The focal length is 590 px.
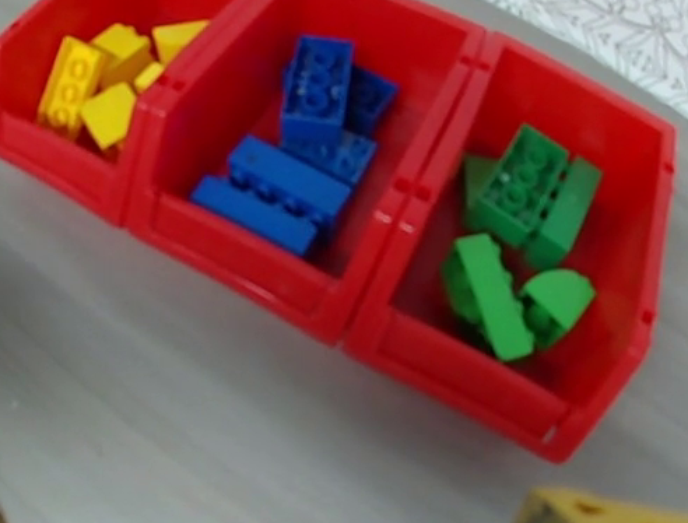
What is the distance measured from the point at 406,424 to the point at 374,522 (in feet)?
0.164

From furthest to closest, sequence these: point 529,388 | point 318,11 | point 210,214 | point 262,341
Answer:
point 318,11
point 262,341
point 210,214
point 529,388

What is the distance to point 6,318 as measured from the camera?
0.278 m

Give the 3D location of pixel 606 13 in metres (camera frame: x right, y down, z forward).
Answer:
(0.216, -0.192, 0.398)

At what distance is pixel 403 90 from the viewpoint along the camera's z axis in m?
0.344

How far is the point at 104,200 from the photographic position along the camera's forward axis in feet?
0.899

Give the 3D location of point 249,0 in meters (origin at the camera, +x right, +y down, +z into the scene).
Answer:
(-0.047, -0.138, 0.286)

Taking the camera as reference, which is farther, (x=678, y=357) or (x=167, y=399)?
(x=678, y=357)

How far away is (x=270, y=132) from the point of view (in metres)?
0.340

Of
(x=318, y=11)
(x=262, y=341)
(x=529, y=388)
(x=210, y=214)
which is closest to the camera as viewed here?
(x=529, y=388)

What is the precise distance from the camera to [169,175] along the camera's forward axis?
10.84 inches

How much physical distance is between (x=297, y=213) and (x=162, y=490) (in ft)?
0.491

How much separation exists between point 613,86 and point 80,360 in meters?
0.403

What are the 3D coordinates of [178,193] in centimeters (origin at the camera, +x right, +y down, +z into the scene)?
(-8.4, -3.5, 29.1)

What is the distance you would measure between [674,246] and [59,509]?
1.271ft

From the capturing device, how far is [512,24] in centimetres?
41.1

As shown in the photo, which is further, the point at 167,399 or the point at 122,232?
the point at 122,232

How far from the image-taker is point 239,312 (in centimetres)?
29.4

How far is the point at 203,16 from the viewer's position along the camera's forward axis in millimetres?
374

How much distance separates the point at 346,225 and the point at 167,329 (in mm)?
108

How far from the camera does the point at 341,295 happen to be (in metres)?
0.248

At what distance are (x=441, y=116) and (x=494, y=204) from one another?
54mm

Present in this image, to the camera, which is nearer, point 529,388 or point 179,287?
point 529,388
